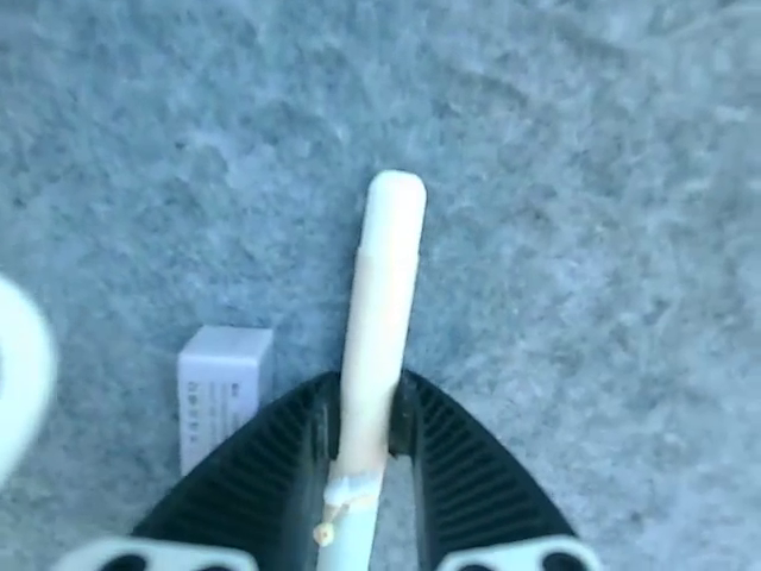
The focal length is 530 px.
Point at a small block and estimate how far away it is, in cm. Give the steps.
Location: (222, 386)
Opposite edges: (179, 400), (259, 402)
Apparent span = √((259 − 179)² + (402 − 400)²) = 80 px
Physical span ≈ 1.5 cm
Depth = focal length × physical span ÷ apparent span = 530 × 1.5 ÷ 80 = 9.9 cm
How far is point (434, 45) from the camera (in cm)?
9.9
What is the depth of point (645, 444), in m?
0.121
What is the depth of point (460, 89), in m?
0.101
